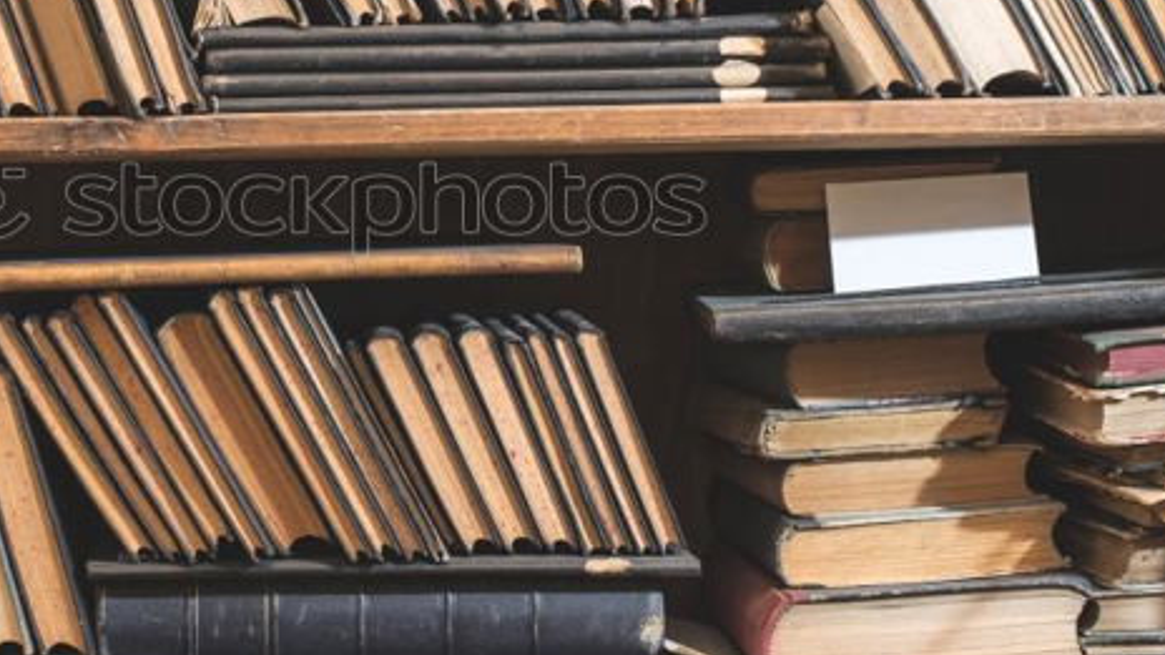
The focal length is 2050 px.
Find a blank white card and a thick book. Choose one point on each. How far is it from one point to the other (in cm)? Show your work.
Blank white card: at (932, 232), depth ≈ 115.1 cm
Thick book: at (370, 623), depth ≈ 113.7 cm
Gap across the image ≈ 38.3 cm
Depth gap = 115.1 - 113.7 = 1.4 cm
Straight-line distance = √(gap across the image² + depth gap²) = √(38.3² + 1.4²) = 38.3 cm
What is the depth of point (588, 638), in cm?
113.8
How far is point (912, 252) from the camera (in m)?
1.144
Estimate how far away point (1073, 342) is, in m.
1.135
